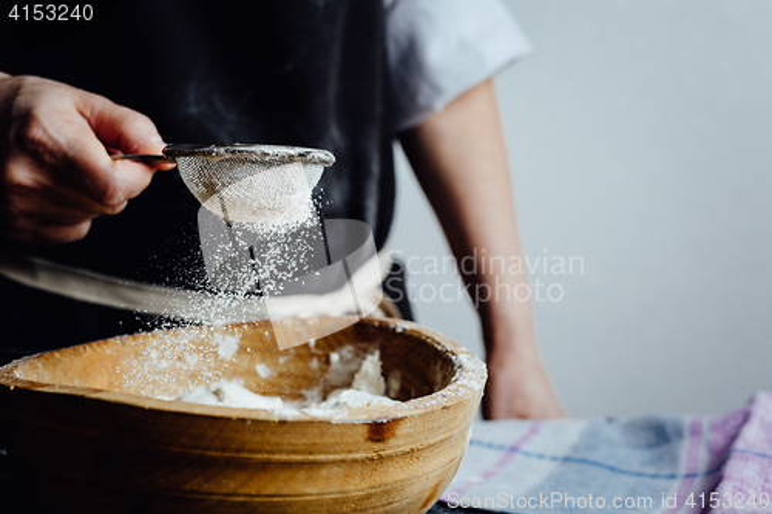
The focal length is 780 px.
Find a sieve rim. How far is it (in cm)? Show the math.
Position in the image: (252, 153)
Opposite edges: (164, 148), (334, 156)
Size in the image = √((334 - 164)² + (156 - 148)²) = 170 px
Actual size ≈ 8.0 cm
Distance from the camera = focal length · actual size / size in the image = 780 · 8.0 / 170 = 36.7 cm
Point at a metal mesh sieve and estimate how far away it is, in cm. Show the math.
Position in the image: (250, 178)
Opposite edges: (179, 173), (317, 182)
Size in the image = √((317 - 179)² + (182 - 173)²) = 138 px
Actual size ≈ 6.8 cm
Distance from the camera = focal length · actual size / size in the image = 780 · 6.8 / 138 = 38.4 cm
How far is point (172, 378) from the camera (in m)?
0.400
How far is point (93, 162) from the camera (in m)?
0.391
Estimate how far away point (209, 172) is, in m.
0.384
